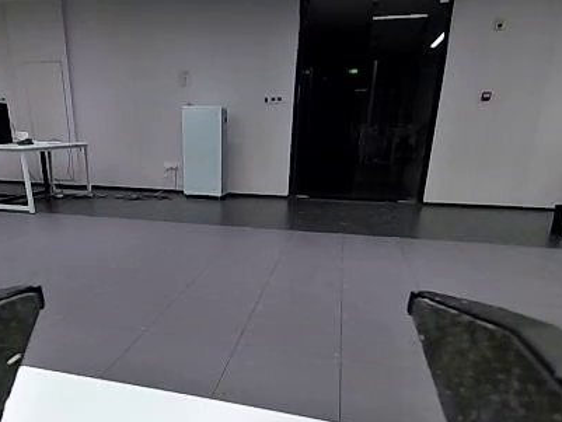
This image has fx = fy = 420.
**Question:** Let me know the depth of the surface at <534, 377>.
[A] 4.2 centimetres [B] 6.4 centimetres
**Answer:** B

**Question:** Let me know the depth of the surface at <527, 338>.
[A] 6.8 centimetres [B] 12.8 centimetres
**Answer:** A

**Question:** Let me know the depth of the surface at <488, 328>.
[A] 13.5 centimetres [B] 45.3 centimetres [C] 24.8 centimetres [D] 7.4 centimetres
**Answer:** D

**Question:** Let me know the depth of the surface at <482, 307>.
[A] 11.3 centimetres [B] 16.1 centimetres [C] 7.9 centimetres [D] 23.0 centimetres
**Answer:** C

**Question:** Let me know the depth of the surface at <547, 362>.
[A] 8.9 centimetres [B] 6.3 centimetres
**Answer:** B

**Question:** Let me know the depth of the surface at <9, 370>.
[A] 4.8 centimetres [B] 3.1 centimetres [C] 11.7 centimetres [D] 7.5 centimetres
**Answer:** D

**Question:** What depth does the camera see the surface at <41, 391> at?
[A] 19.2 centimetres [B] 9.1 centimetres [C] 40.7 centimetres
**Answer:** C

